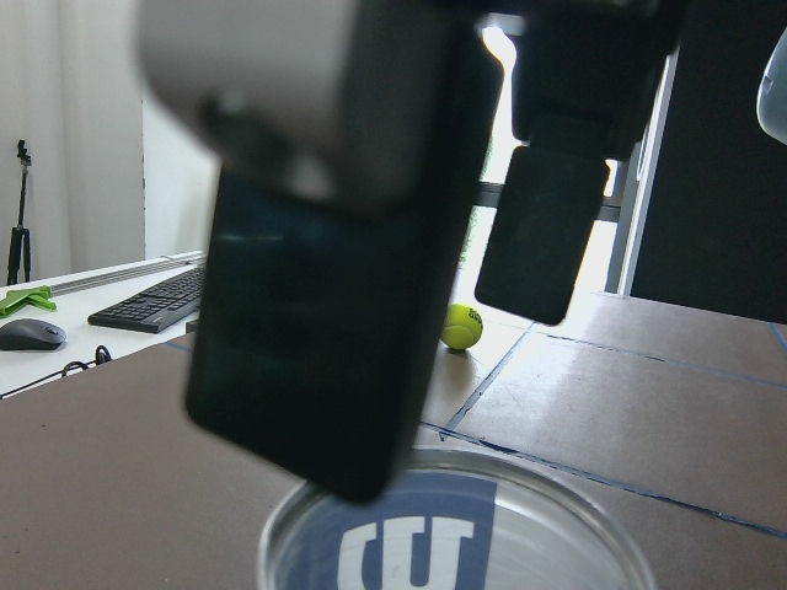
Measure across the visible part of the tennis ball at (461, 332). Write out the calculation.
Actual span ≈ 6.5 cm
Edges: (457, 350), (468, 306)
Apparent span = √((468 − 457)² + (350 − 306)²) = 45 px
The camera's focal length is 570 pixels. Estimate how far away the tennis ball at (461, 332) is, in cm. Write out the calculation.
Depth = focal length × actual span / apparent span = 570 × 6.5 / 45 = 82.3 cm
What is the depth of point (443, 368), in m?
0.759
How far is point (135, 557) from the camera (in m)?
0.386
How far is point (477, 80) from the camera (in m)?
0.076
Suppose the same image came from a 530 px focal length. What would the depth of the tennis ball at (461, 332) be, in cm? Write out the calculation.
Depth = focal length × actual span / apparent span = 530 × 6.5 / 45 = 76.6 cm
